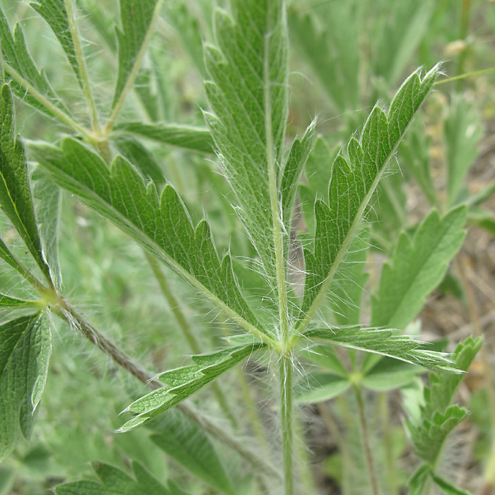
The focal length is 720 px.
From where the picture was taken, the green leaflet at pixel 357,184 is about 4.0 inches away.
